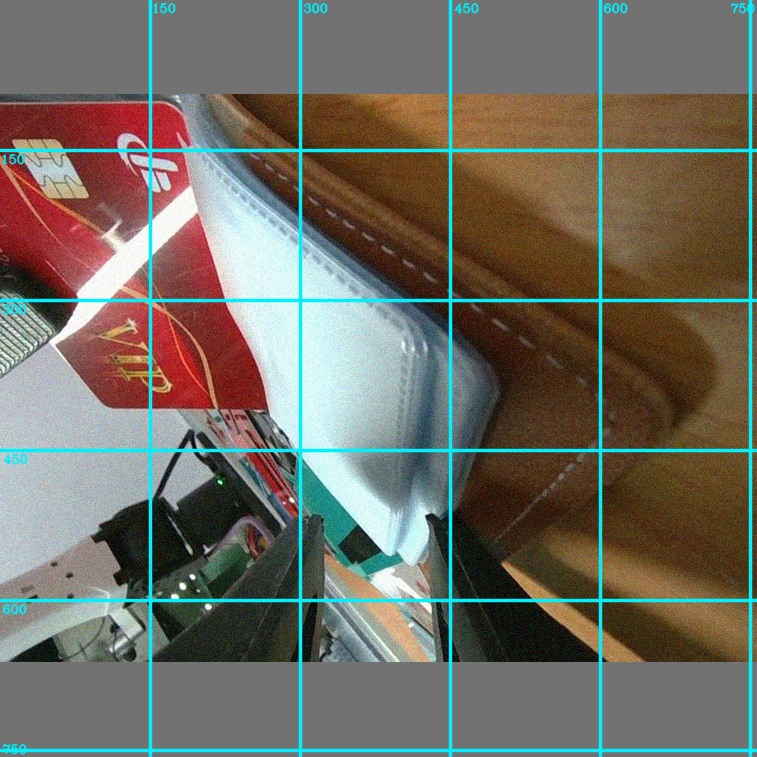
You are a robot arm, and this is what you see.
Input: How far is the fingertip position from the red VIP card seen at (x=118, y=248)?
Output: 80 mm
